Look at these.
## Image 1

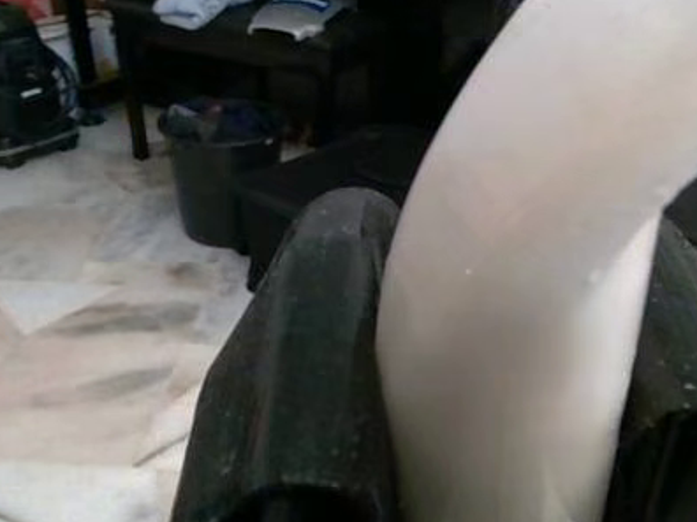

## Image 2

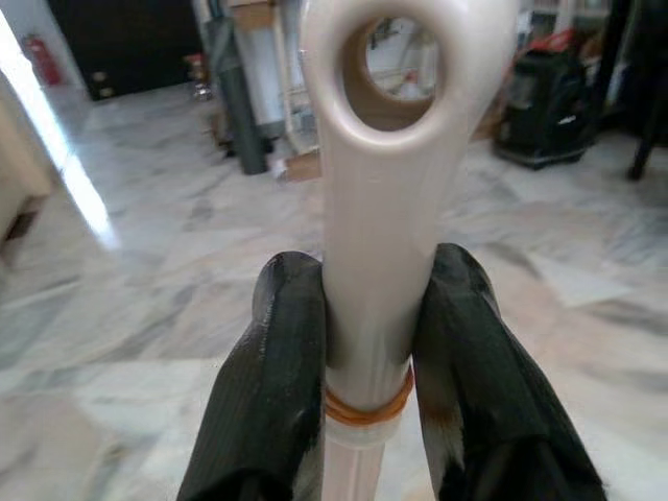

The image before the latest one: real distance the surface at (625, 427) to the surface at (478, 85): 3.6 cm.
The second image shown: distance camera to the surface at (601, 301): 105.4 cm.
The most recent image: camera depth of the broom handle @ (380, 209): 6.5 cm.
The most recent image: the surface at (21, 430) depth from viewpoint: 93.6 cm.
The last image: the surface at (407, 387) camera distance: 9.8 cm.
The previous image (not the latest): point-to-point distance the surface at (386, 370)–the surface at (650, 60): 3.6 cm.
